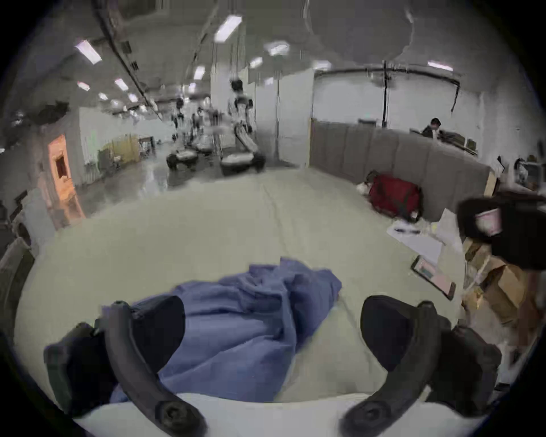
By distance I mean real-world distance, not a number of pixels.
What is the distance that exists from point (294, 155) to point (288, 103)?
102.7 centimetres

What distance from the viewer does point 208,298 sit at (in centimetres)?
24.4

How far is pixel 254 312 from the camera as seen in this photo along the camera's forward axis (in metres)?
0.227

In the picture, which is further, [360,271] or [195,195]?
[195,195]

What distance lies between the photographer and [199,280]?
0.988 feet

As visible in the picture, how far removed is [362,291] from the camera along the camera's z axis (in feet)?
0.946

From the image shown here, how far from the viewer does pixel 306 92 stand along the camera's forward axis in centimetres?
211.1

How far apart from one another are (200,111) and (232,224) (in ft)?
16.243

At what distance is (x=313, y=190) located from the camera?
2.484 ft

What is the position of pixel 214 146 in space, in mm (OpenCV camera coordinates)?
(-1621, -2011, 3992)

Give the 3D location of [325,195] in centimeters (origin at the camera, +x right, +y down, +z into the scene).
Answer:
(23.9, -11.1, 71.5)

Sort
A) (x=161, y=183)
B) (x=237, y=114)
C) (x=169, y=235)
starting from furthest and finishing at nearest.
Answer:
1. (x=161, y=183)
2. (x=237, y=114)
3. (x=169, y=235)

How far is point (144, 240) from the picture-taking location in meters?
0.406

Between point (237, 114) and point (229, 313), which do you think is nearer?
point (229, 313)

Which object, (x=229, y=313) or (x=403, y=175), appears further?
(x=403, y=175)

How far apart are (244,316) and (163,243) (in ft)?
1.122

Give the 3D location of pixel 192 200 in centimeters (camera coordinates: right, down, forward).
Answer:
(-36.0, -8.2, 66.3)

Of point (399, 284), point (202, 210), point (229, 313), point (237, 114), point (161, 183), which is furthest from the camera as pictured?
point (161, 183)

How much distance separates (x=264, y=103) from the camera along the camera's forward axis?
3.129 meters

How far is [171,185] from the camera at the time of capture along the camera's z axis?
2.363 metres

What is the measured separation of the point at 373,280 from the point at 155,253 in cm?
56.2

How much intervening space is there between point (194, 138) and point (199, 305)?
16.296 ft

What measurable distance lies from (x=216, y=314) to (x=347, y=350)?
0.224m
